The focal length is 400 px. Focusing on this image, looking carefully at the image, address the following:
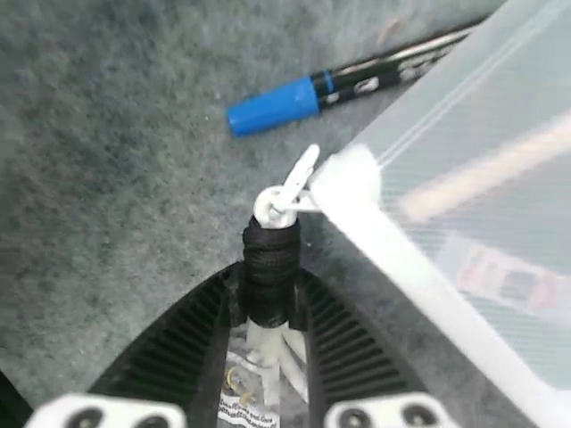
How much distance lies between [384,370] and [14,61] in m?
0.131

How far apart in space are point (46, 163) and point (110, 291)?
0.154 feet

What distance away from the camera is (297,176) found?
0.369 ft

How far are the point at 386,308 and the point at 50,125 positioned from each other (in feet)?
0.410

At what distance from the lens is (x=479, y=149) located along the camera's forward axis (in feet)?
0.412

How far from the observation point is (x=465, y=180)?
5.04 inches

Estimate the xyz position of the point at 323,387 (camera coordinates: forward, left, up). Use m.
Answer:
(0.086, -0.006, -0.037)

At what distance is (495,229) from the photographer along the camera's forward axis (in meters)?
0.133

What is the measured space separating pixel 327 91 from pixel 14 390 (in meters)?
0.160

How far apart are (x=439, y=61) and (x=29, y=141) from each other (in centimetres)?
12.5

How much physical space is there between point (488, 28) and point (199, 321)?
0.372ft

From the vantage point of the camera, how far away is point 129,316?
0.144 meters

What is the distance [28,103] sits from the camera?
0.120 meters

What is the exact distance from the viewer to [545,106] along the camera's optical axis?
0.122 metres

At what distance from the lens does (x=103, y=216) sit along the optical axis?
5.18 inches

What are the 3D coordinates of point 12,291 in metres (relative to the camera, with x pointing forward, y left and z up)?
(0.140, 0.098, -0.027)

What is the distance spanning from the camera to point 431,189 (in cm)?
12.8

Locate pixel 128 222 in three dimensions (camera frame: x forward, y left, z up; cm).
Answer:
(13.2, 5.4, -0.3)
